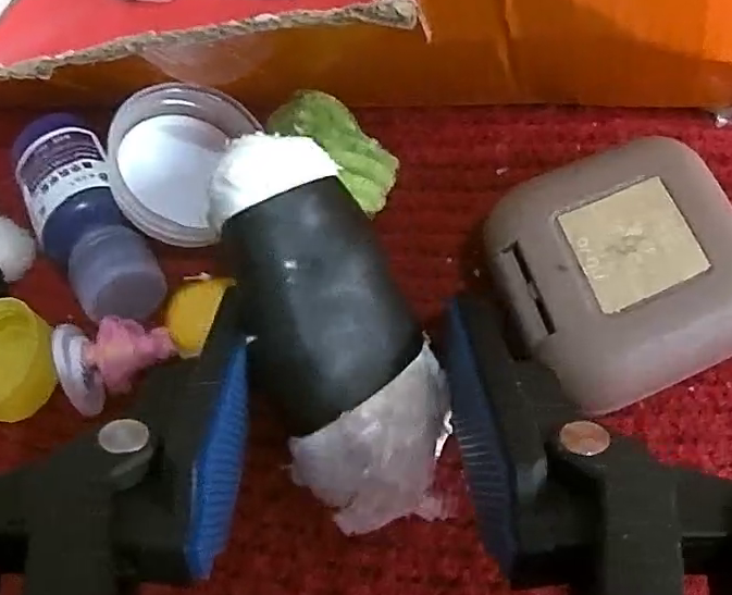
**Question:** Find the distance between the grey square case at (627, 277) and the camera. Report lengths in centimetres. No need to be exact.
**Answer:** I'd say 11 centimetres.

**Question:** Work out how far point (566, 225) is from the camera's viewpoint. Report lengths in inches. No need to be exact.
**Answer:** Roughly 5 inches from the viewpoint.

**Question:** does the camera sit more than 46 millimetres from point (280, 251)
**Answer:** Yes

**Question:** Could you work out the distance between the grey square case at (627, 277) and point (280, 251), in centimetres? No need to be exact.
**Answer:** 6 centimetres

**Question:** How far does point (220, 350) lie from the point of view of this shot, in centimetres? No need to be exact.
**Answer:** I'd estimate 10 centimetres.

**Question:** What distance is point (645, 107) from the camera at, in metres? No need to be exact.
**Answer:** Close to 0.15 metres.

